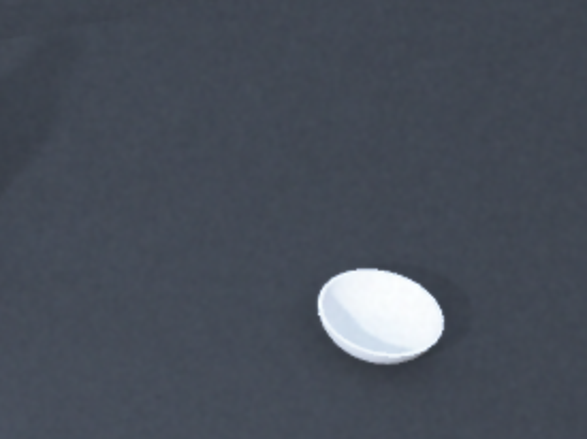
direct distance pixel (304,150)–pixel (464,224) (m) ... 0.14
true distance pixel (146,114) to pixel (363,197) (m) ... 0.19
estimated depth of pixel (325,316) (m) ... 1.23
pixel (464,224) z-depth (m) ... 1.36
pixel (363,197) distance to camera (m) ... 1.37
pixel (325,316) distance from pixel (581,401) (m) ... 0.19
